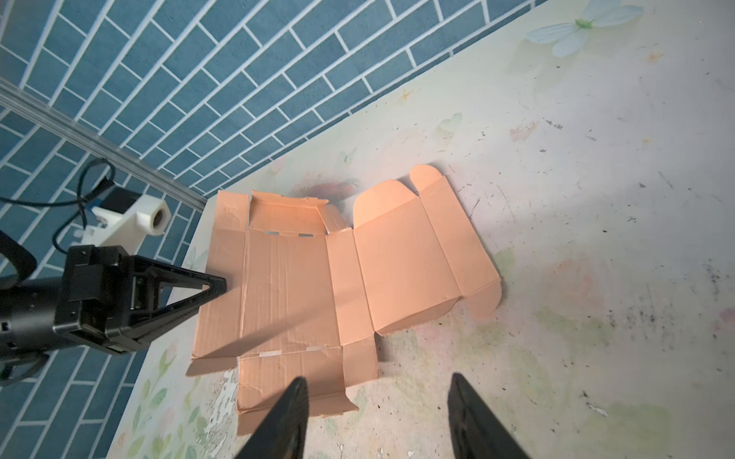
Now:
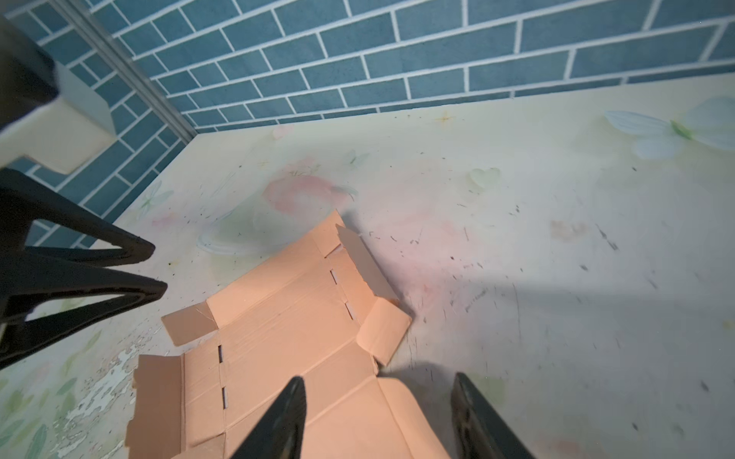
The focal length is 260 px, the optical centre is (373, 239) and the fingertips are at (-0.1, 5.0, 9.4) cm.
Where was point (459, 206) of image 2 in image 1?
[439, 152]
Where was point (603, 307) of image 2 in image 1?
[563, 170]
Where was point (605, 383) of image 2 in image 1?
[579, 216]
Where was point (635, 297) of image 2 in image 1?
[583, 154]
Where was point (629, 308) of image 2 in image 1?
[581, 162]
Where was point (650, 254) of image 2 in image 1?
[586, 120]
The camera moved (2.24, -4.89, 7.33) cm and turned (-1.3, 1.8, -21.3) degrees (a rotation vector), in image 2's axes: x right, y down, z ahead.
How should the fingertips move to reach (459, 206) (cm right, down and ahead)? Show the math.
In image 1: (439, 152)
Lens distortion: small, but non-square pixels can throw off triangulation
Estimated depth ≈ 29.7 cm
Right of the camera ≈ 9.8 cm
Down from the camera ≈ -3.6 cm
From the fingertips = (right, down, depth) − fingertips = (9.8, -3.6, 29.7) − (-0.1, 5.0, 9.4) = (9.9, -8.6, 20.3) cm
Between the fingers? no
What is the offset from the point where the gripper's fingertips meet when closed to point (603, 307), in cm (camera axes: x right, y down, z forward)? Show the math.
In image 1: (563, 170)
Lens distortion: small, but non-square pixels can throw off triangulation
Estimated depth ≈ 20.2 cm
Right of the camera ≈ 17.9 cm
Down from the camera ≈ 4.9 cm
From the fingertips = (right, down, depth) − fingertips = (17.9, 4.9, 20.2) − (-0.1, 5.0, 9.4) = (18.0, -0.1, 10.8) cm
Between the fingers? no
